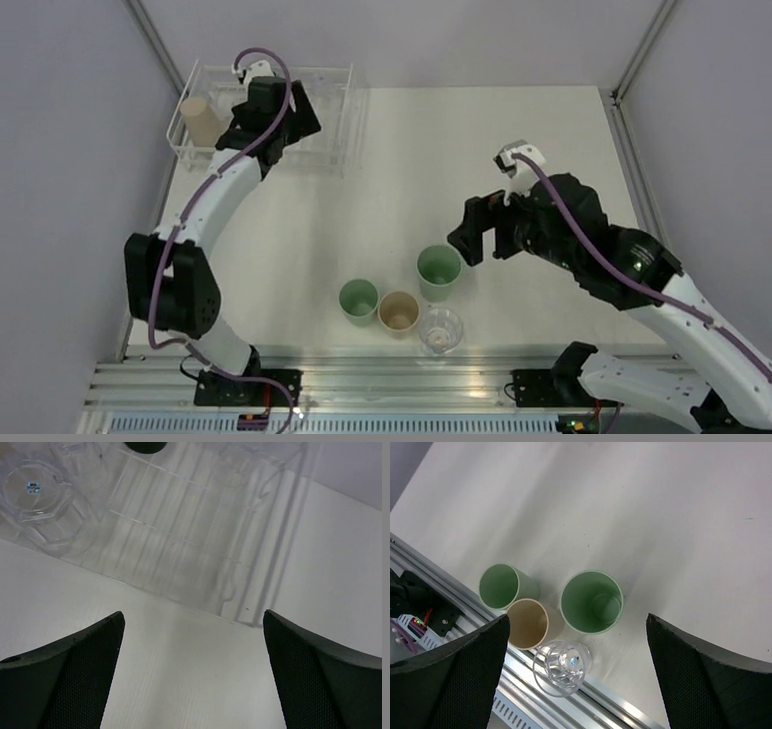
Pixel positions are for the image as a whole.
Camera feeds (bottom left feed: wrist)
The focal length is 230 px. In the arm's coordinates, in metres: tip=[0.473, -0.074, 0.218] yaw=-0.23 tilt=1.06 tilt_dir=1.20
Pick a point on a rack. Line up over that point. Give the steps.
Rack: pixel (286, 531)
Spot straight below the gripper: (160, 621)
Offset right in the image ≈ 0.219 m
Offset up in the image ≈ 0.154 m
Image right, in the arm's axes = (cos(yaw), sin(yaw)) = (cos(-0.23), sin(-0.23)) = (0.974, -0.228)
Image up, in the arm's axes = (-sin(yaw), cos(yaw)) = (0.228, 0.974)
Move = offset right × image right + offset up × image up = 0.219 × (0.974, -0.228) + 0.154 × (0.228, 0.974) = (0.248, 0.100) m
Goal = tip + move = (0.473, -0.074) + (0.248, 0.100) = (0.721, 0.026) m
Length of the move = √(0.248² + 0.100²) = 0.267 m
Lined up to begin with (within 0.02 m)? 0.267 ≥ 0.02, so no
